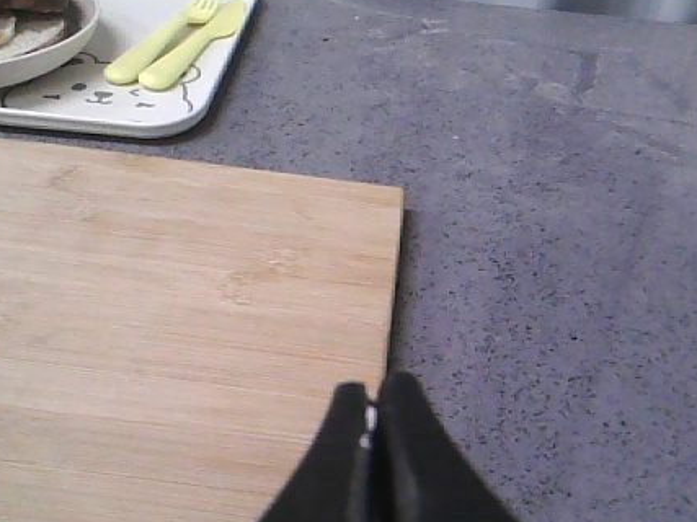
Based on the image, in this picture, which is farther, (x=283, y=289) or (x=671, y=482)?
(x=283, y=289)

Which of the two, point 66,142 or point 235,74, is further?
point 235,74

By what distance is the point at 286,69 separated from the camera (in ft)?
1.852

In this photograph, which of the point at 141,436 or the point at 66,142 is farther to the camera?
the point at 66,142

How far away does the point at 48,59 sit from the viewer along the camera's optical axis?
1.608 feet

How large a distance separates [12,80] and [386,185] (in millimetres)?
236

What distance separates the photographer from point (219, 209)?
39.8cm

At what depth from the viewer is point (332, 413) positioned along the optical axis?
0.102m

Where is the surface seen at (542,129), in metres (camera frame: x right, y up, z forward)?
(0.127, 0.086, 0.521)

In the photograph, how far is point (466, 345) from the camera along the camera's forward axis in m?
0.357

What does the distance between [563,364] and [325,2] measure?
16.92 inches

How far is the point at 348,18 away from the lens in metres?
0.646

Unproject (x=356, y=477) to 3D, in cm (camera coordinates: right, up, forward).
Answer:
(0.1, -2.3, 8.7)

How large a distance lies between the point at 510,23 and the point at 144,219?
0.401m

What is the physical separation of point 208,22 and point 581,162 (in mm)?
298

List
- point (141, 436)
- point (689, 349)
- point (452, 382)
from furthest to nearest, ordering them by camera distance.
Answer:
1. point (689, 349)
2. point (452, 382)
3. point (141, 436)

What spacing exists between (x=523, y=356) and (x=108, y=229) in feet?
0.653

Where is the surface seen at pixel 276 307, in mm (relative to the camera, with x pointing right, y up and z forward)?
(-31, -20, 345)

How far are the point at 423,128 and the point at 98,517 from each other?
0.325 metres

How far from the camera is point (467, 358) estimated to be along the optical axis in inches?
13.82

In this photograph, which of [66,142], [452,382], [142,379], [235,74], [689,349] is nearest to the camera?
[142,379]

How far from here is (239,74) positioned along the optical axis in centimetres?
55.2

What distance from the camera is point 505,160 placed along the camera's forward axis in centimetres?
48.6
